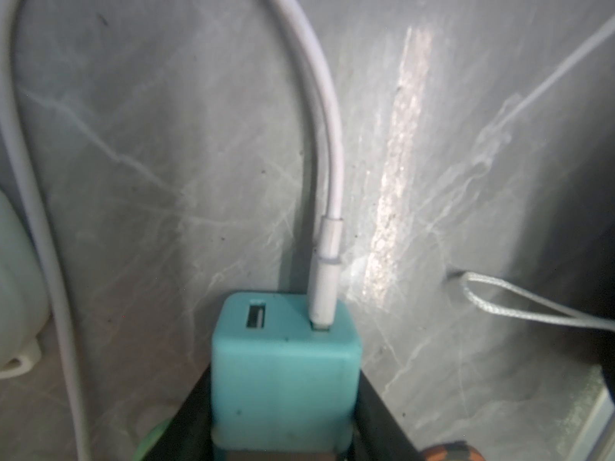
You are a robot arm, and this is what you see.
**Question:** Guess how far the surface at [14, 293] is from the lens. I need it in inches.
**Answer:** 2.5

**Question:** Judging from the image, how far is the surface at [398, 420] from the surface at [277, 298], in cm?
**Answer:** 4.4

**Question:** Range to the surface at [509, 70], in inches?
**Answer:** 3.0

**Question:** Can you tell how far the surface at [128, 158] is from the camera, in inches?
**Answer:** 2.7

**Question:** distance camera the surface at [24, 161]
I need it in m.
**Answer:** 0.066

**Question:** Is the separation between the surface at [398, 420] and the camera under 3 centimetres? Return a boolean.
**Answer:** false

